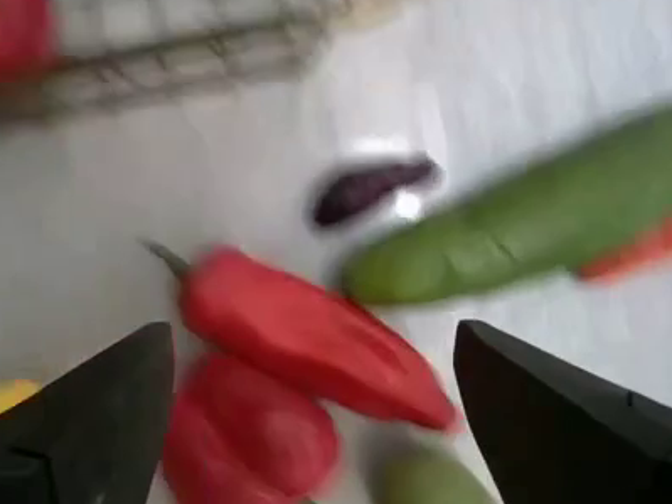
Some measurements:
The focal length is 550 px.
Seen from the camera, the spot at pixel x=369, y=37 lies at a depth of 253 millimetres.
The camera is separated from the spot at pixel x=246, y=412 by 199 millimetres.
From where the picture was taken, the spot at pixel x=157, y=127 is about 240 millimetres away.
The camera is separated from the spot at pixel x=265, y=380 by 210 millimetres.
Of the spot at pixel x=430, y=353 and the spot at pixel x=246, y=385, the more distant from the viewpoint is the spot at pixel x=430, y=353.
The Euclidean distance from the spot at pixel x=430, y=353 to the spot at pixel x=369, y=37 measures 147 millimetres.
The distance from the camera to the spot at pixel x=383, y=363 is 230 millimetres.
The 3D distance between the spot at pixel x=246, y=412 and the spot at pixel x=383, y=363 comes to 62 millimetres.
